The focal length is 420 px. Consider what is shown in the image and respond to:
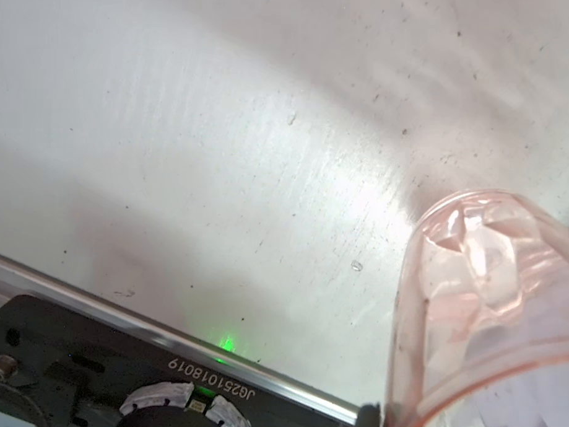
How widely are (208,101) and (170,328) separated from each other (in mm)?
110

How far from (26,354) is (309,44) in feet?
0.63

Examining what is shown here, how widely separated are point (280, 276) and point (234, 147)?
58mm

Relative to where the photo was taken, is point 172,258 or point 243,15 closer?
point 243,15

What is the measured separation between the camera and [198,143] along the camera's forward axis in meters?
0.18

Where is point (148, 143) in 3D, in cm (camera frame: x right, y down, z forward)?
(-5.1, -2.7, 18.3)

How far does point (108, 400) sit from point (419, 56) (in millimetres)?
212

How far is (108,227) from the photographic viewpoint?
0.672ft

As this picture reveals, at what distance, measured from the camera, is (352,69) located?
14.9cm

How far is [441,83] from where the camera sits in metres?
0.14

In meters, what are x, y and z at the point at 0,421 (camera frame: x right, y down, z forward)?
(-0.126, 0.089, 0.232)

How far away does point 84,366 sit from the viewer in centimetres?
22.8

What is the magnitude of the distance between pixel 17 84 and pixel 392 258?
161 millimetres

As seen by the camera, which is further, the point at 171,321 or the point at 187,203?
the point at 171,321

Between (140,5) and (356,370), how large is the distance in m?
0.17

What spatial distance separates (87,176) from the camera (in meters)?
0.20

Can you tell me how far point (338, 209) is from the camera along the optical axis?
0.567 ft

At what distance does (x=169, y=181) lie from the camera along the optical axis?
0.615ft

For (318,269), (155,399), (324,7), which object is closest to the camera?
(324,7)

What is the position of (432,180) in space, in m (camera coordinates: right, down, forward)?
(0.059, -0.012, 0.157)

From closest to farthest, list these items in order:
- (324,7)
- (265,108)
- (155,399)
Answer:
1. (324,7)
2. (265,108)
3. (155,399)

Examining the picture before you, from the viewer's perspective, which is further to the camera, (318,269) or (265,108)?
(318,269)

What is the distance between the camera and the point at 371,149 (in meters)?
0.16
